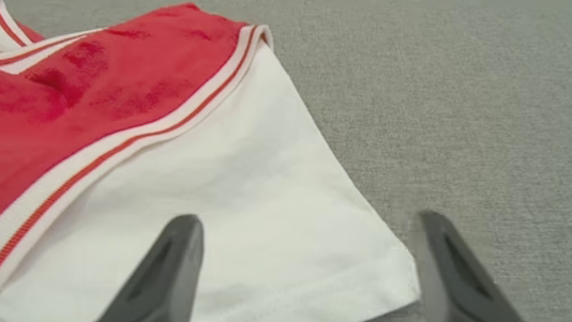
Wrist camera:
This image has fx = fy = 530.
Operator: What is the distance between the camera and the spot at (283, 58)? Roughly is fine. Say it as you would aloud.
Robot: thirty centimetres
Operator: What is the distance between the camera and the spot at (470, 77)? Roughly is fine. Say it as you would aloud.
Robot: twenty-nine centimetres
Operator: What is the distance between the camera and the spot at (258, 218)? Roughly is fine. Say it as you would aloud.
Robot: twenty centimetres
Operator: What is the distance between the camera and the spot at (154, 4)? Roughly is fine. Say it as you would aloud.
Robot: thirty-five centimetres
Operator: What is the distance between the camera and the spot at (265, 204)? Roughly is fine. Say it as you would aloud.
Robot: twenty centimetres
